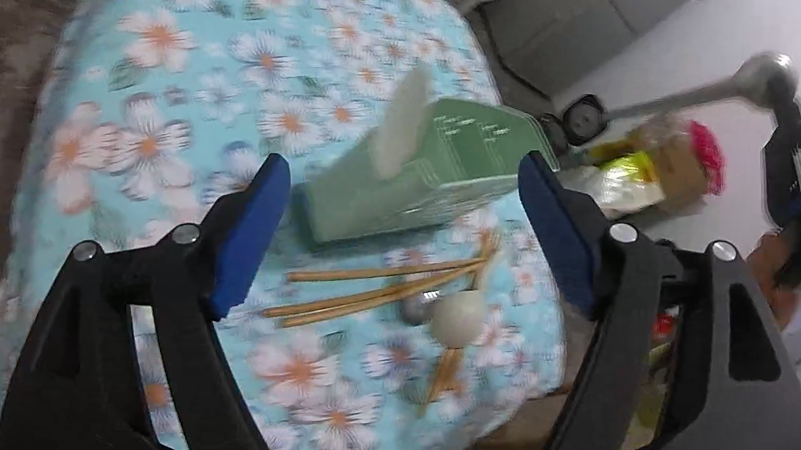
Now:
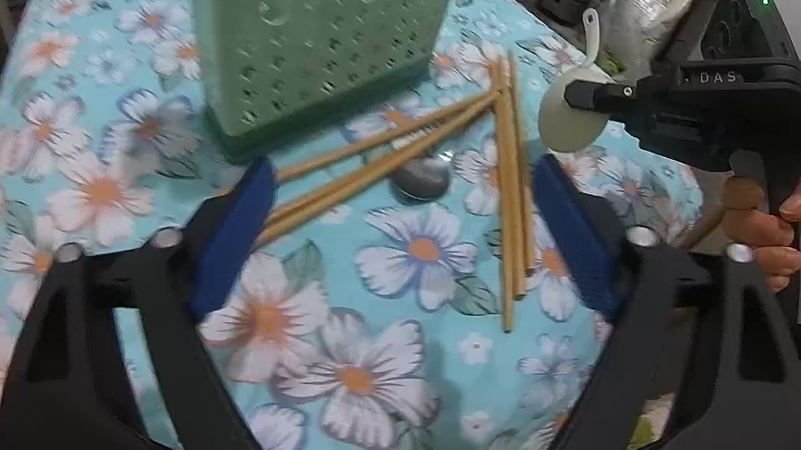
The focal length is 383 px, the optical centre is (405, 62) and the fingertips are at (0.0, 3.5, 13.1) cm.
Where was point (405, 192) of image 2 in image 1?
[405, 315]
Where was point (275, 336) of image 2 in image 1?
[303, 381]
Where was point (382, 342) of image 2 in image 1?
[360, 402]
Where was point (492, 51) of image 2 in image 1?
[488, 222]
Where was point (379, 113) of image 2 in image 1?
[408, 249]
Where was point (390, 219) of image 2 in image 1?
[390, 329]
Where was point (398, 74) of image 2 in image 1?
[429, 224]
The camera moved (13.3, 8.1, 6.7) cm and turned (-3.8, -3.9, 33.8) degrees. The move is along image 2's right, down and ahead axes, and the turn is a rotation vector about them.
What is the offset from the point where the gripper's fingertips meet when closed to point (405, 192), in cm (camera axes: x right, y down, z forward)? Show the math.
In image 1: (405, 315)
Lens distortion: too large to triangulate
Depth by eye: about 21.6 cm
Right of the camera: about 0.0 cm
Down from the camera: about 7.7 cm
From the fingertips = (right, down, depth) - fingertips = (0.0, 7.7, 21.6) - (0.0, 3.5, 13.1) = (0.0, 4.2, 8.5) cm
Between the fingers? no
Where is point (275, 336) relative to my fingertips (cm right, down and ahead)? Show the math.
In image 1: (303, 381)
Lens distortion: too large to triangulate
Depth by eye: about 13.4 cm
Right of the camera: about -5.9 cm
Down from the camera: about 12.5 cm
From the fingertips = (right, down, depth) - fingertips = (-5.9, 12.5, 13.4) - (0.0, 3.5, 13.1) = (-5.9, 9.0, 0.3) cm
Between the fingers? no
